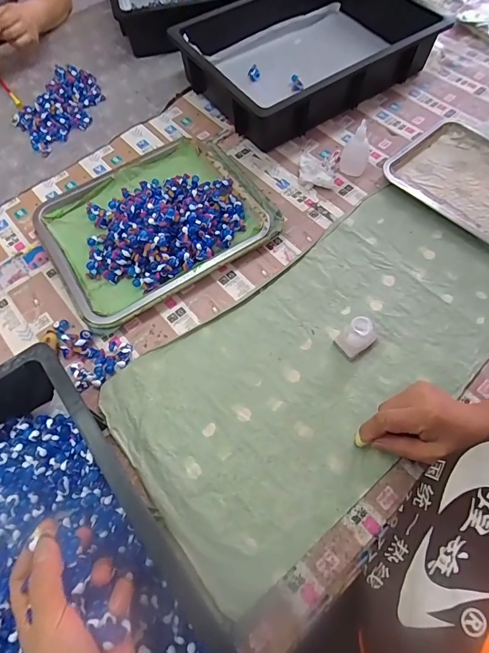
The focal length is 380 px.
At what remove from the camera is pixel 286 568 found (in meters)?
0.398

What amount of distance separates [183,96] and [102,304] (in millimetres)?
483

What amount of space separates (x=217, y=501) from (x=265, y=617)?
119 millimetres

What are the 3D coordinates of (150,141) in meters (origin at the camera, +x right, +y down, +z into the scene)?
(-0.174, -0.343, 0.696)

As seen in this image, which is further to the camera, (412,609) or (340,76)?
(340,76)

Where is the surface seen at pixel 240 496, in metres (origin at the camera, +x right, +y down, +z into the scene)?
(-0.004, 0.195, 0.431)

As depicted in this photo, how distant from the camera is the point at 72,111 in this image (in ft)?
2.376

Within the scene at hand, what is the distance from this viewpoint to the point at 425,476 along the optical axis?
38.2 cm

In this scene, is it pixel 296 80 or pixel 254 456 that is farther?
pixel 296 80

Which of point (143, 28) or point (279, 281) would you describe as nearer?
point (279, 281)

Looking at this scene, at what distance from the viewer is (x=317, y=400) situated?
0.476m

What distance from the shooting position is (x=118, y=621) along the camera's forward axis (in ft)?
1.007

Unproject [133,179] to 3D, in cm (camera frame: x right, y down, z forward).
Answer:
(-18.8, -25.0, 63.7)

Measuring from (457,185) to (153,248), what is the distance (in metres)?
0.491

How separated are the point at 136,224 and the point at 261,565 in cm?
46.9

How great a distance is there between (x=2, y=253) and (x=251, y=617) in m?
0.611

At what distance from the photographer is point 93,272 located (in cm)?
55.8

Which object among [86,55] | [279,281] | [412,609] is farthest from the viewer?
[86,55]

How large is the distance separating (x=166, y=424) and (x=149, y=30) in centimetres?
72.5

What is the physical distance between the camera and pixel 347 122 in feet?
2.280

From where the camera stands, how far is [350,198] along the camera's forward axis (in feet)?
2.041

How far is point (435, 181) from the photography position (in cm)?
61.3

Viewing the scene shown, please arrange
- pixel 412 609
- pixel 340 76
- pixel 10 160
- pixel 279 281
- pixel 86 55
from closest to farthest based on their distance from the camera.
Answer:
pixel 412 609 < pixel 279 281 < pixel 340 76 < pixel 10 160 < pixel 86 55
